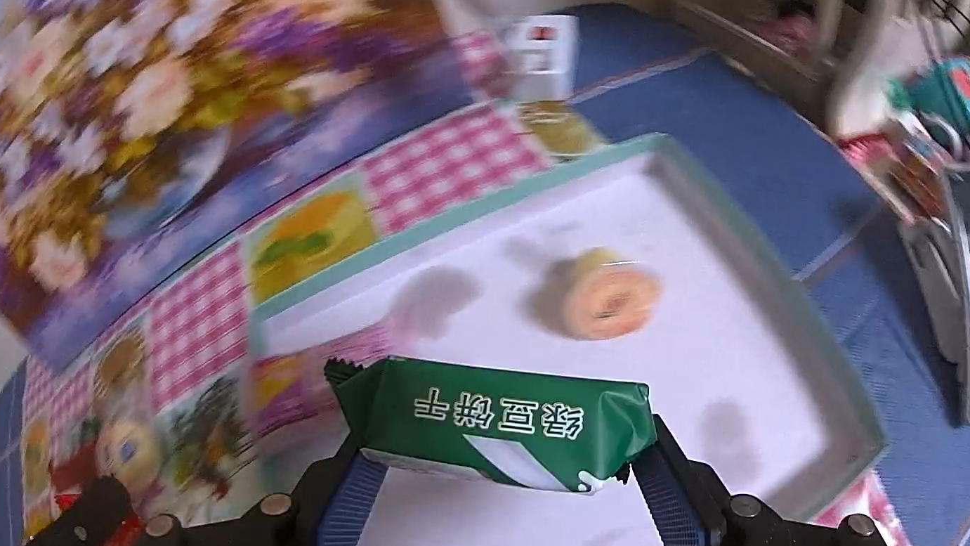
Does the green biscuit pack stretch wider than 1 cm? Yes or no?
yes
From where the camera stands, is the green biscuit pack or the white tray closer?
green biscuit pack
